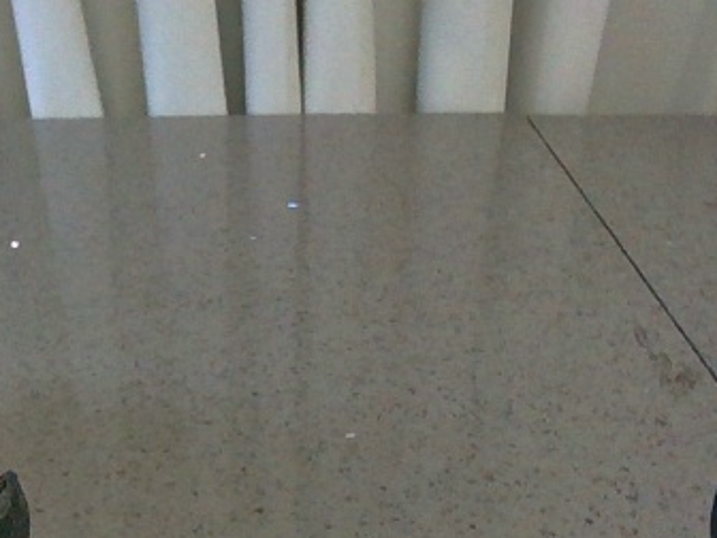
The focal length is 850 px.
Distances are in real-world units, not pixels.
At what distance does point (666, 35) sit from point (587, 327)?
1.337ft

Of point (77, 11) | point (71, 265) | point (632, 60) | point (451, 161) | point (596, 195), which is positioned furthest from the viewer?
point (632, 60)

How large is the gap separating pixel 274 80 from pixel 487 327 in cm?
35.4

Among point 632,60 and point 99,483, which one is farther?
point 632,60

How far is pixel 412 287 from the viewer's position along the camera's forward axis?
46.7 cm

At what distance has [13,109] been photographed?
720 millimetres

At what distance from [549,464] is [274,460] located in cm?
10.9

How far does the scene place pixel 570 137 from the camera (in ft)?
2.23

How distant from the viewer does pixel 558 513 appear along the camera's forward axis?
0.32m

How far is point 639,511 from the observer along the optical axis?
12.69 inches

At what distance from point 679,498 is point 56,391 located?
0.863 ft

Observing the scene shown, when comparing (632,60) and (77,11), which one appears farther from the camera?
(632,60)

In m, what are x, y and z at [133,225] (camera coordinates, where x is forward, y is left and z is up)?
(0.526, 0.142, 0.027)

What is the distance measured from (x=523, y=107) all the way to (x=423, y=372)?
428mm

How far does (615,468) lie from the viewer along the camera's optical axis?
34.3cm

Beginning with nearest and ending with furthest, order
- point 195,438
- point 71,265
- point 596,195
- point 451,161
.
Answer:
1. point 195,438
2. point 71,265
3. point 596,195
4. point 451,161

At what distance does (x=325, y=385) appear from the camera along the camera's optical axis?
1.259 feet

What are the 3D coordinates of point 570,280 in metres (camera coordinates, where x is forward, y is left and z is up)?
(0.480, -0.115, -0.007)

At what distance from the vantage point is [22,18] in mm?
667

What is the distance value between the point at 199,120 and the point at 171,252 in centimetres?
23.0

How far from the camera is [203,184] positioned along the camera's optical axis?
0.58m

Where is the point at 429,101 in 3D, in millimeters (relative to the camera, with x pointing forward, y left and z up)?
(736, -59, 142)

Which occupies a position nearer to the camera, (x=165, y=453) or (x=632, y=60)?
(x=165, y=453)
